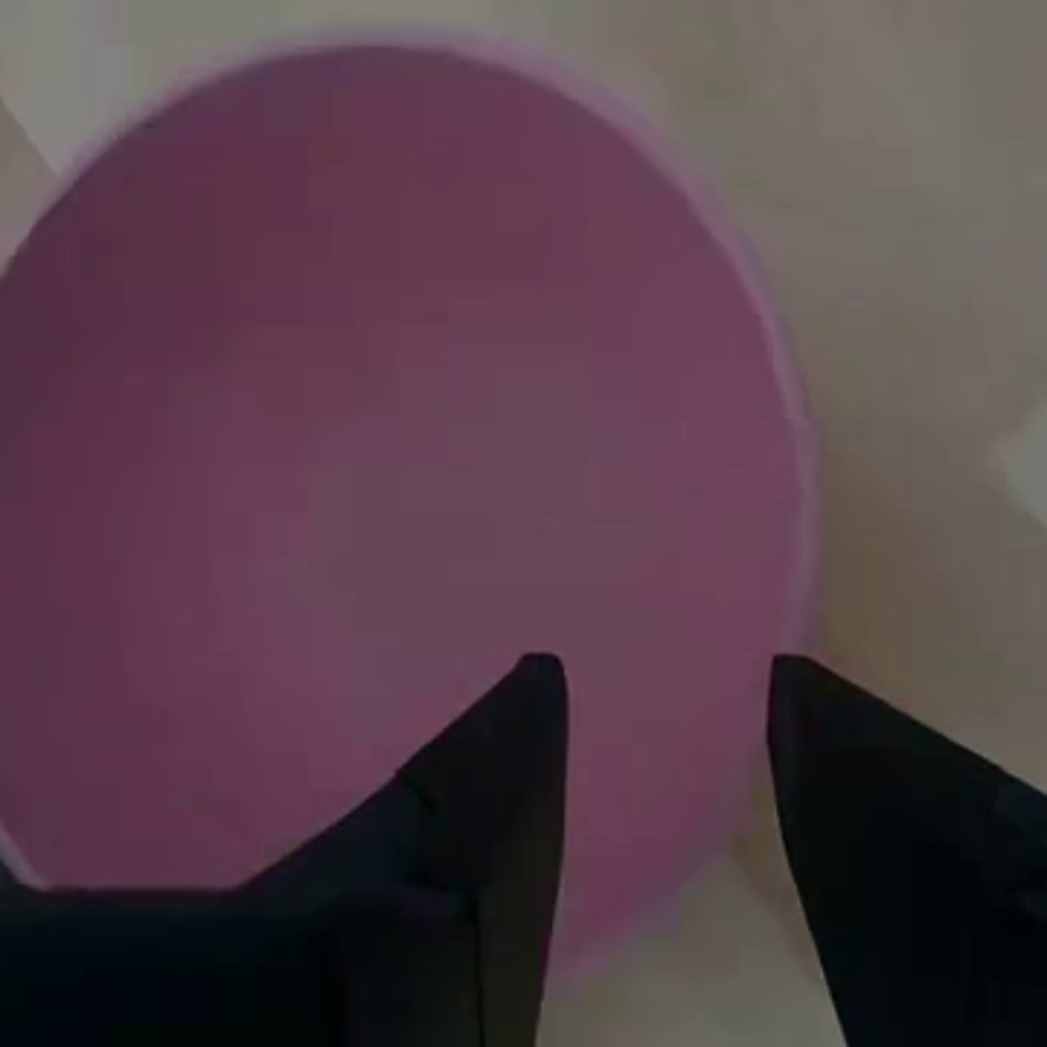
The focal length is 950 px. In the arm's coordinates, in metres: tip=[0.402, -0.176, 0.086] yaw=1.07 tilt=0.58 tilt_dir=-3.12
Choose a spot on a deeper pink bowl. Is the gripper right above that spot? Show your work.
Deeper pink bowl: pixel (376, 426)
Where the gripper would land: (777, 684)
Gap right in the image ≈ -0.079 m
Gap up in the image ≈ 0.055 m
Image right, in the arm's axes = (cos(yaw), sin(yaw)) = (cos(1.07), sin(1.07)) = (0.480, 0.877)
Image up, in the arm's axes = (-sin(yaw), cos(yaw)) = (-0.877, 0.480)
Move = gap right * image right + gap up * image up = -0.079 * (0.480, 0.877) + 0.055 * (-0.877, 0.480) = (-0.086, -0.043) m
Goal = tip + move = (0.402, -0.176) + (-0.086, -0.043) = (0.316, -0.219) m
Distance to move = sqrt((-0.086)^2 + (-0.043)^2) = 0.096 m
Lined up (within 0.02 m)? 0.096 >= 0.02, so no
